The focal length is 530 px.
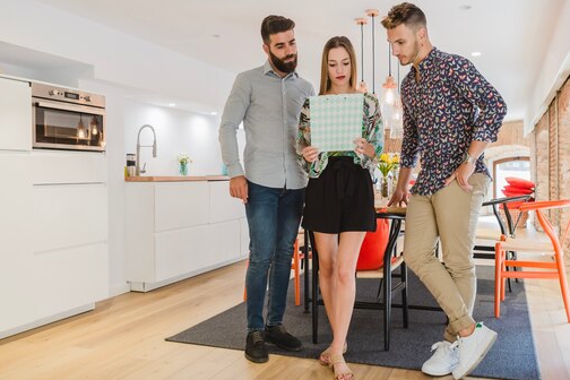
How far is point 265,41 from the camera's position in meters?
2.42

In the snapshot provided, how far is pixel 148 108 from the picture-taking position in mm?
5539

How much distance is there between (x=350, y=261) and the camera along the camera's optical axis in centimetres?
222

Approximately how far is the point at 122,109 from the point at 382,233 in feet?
8.67

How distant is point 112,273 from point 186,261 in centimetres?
66

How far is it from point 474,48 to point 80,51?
3.63 m

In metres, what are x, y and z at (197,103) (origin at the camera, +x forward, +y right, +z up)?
(5.49, -0.91, 0.90)

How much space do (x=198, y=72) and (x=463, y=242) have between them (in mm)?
3896

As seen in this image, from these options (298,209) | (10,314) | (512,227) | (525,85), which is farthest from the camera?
(525,85)

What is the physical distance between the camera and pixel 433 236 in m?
2.21

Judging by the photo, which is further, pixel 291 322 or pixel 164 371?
pixel 291 322

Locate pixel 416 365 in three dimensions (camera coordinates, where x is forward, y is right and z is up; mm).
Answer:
(2361, 592, -789)

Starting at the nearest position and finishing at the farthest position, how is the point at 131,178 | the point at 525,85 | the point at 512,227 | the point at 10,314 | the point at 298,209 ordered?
the point at 298,209, the point at 10,314, the point at 512,227, the point at 131,178, the point at 525,85

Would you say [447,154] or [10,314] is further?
[10,314]

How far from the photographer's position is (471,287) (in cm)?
220

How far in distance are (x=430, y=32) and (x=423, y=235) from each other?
2.85 metres

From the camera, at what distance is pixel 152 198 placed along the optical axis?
429 centimetres

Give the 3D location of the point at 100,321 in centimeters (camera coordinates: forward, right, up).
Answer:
(340, -118, -84)

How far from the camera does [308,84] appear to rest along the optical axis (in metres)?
2.59

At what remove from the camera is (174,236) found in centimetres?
449

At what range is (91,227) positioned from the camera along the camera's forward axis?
3.68 m

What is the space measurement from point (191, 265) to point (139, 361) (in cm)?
215

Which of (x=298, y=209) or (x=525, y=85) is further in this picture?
(x=525, y=85)
